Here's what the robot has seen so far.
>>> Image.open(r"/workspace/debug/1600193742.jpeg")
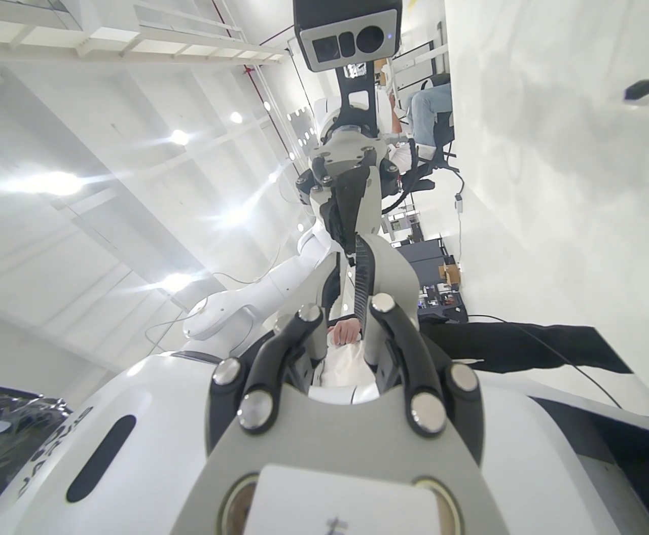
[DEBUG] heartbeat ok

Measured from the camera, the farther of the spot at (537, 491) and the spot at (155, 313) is the spot at (155, 313).
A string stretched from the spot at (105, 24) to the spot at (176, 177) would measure 2.13 meters.
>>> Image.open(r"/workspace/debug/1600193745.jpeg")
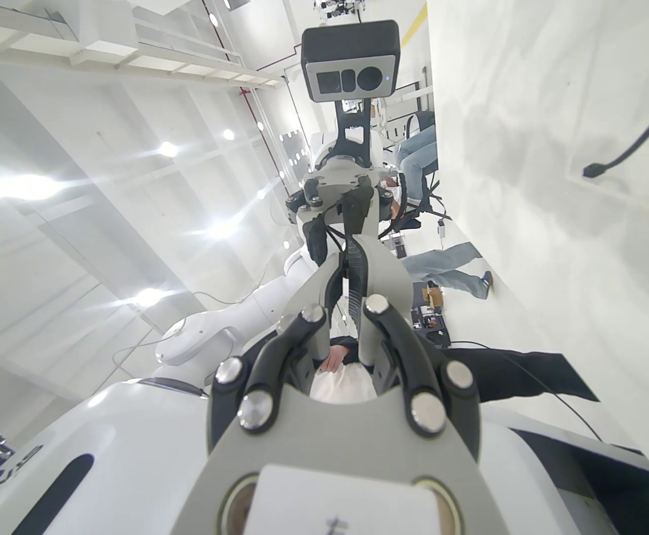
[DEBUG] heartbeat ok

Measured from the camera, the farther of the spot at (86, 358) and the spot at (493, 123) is the spot at (86, 358).
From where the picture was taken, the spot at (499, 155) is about 0.21 meters away.
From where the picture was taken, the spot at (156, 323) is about 4.38 meters away.
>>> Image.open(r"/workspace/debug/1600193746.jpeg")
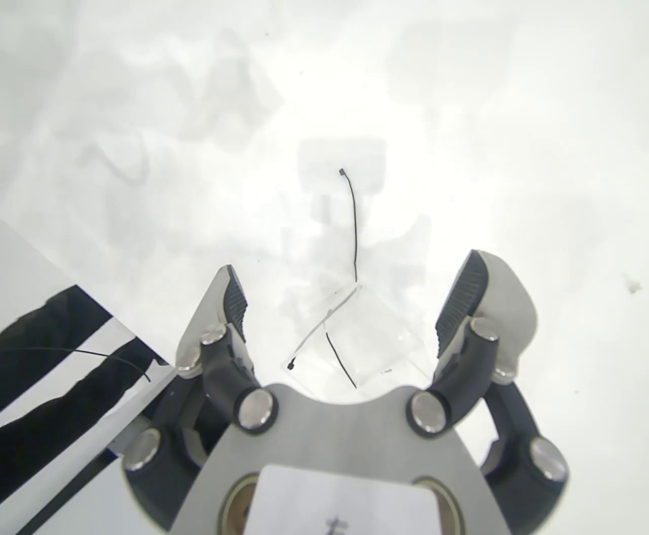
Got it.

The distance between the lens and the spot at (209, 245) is 0.22 meters.
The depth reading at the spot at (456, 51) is 0.15 meters.
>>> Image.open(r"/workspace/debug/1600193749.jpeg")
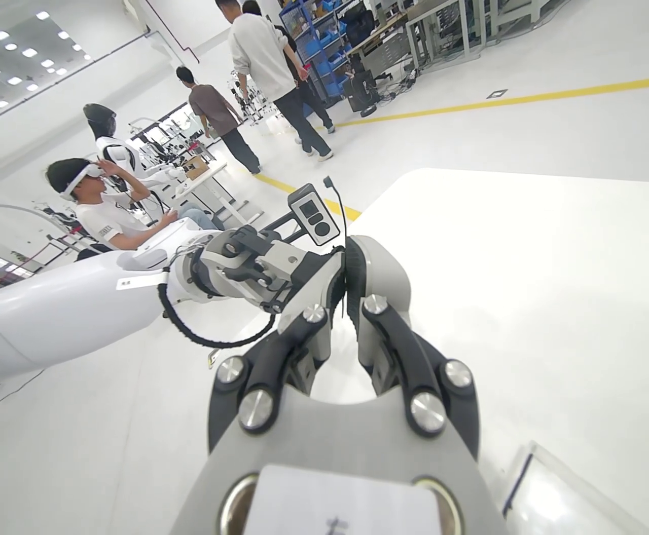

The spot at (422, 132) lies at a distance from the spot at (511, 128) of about 0.79 meters.
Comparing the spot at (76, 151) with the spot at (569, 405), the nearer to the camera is the spot at (569, 405).
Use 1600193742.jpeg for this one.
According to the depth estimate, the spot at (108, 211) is 3.72 meters from the camera.
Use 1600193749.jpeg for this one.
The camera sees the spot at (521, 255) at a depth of 0.29 meters.
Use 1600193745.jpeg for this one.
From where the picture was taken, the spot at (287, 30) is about 5.15 meters away.
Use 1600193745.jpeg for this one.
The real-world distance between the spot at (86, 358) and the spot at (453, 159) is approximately 5.60 meters.
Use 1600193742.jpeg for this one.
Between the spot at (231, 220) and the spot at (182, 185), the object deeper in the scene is the spot at (231, 220).
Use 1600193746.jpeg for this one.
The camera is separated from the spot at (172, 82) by 0.18 meters.
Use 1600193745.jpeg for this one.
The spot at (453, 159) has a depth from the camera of 0.35 meters.
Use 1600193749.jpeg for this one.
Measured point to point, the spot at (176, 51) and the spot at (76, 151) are 2.86 meters apart.
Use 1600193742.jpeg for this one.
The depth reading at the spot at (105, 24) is 3.10 meters.
